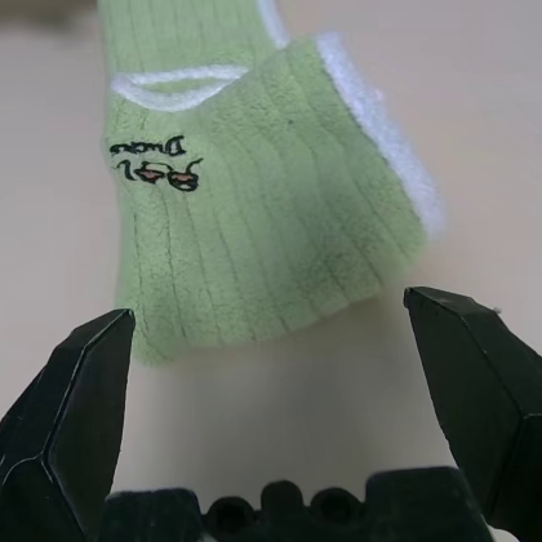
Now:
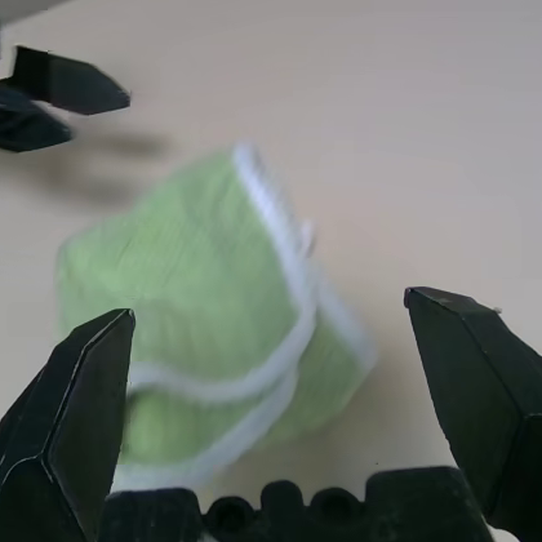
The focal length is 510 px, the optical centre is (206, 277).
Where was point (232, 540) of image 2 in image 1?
on the gripper
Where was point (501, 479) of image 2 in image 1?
on the gripper
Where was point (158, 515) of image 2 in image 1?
on the gripper
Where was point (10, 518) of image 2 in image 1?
on the gripper
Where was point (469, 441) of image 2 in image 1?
on the gripper
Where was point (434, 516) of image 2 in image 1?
on the gripper
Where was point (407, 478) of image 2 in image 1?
on the gripper
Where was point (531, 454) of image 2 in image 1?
on the gripper
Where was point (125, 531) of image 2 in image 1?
on the gripper
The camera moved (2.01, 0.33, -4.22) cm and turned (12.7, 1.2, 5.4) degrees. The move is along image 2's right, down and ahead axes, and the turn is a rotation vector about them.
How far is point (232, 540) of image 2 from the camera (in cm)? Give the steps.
Same point in image 1: it moves with the camera, so can't triangulate
Estimated depth: about 5.9 cm
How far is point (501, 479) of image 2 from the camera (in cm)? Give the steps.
Same point in image 1: it moves with the camera, so can't triangulate
Estimated depth: about 8.2 cm
